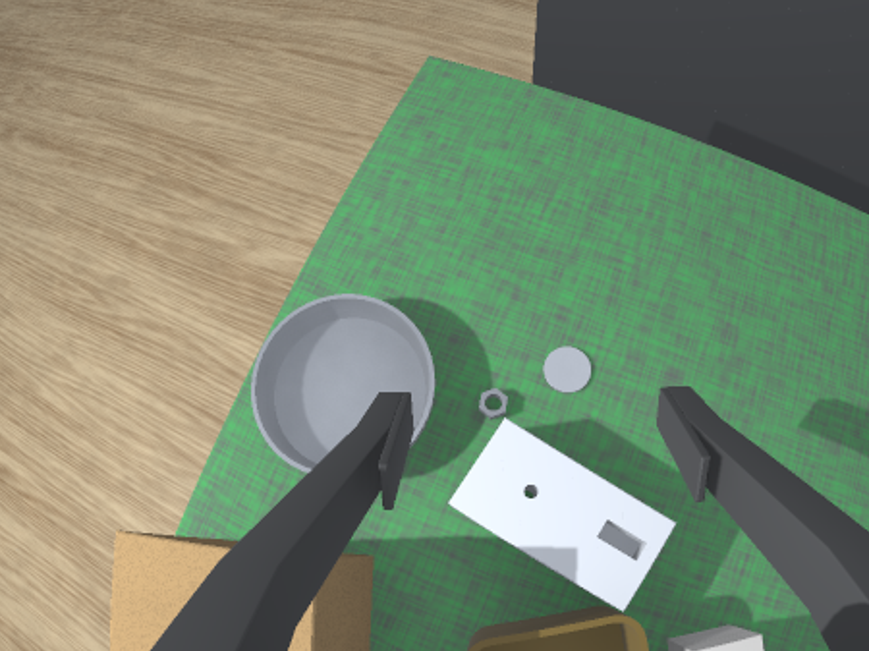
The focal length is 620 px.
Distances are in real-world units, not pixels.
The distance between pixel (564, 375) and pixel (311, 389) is 128mm.
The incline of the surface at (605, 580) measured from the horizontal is 0 degrees.
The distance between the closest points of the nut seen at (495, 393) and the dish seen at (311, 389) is 22mm.
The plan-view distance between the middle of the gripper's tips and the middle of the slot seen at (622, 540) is 57mm.
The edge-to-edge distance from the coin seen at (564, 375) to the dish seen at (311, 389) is 55mm.
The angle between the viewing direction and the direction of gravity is 21 degrees.
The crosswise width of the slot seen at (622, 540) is 9mm.
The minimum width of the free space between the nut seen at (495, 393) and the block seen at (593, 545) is 7mm.
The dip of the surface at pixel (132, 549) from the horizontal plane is 0 degrees.
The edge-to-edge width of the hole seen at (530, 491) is 6mm.
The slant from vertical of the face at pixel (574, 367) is 90 degrees.
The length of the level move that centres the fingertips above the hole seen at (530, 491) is 16mm.
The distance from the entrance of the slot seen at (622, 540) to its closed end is 13mm.
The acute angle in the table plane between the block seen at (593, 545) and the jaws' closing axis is 34 degrees.
